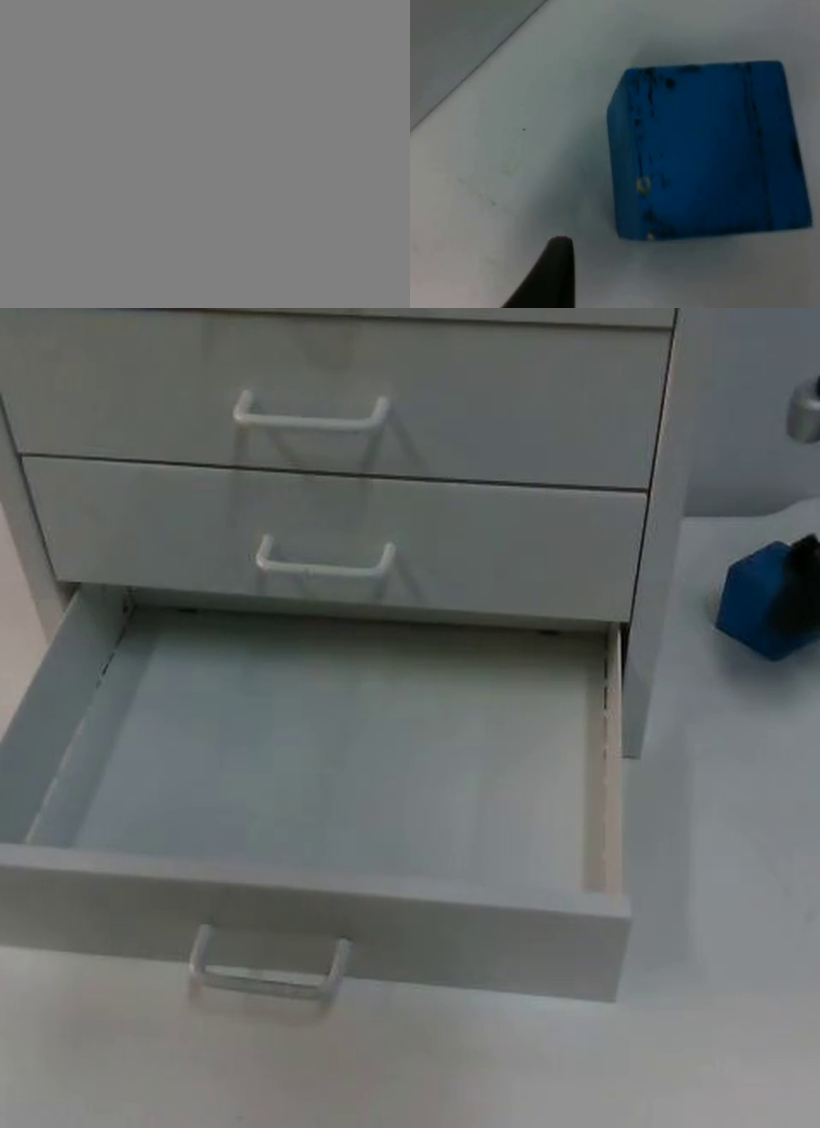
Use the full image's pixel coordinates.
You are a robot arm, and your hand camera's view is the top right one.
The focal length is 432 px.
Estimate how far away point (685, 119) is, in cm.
11.6
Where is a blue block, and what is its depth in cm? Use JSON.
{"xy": [706, 149], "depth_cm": 11.5}
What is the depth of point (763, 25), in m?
0.187
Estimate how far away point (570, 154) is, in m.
0.167
